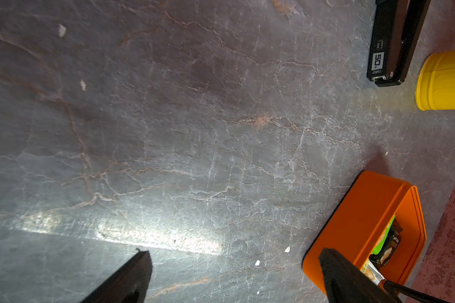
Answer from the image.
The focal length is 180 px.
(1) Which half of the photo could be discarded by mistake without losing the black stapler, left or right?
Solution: left
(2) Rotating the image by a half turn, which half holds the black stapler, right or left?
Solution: left
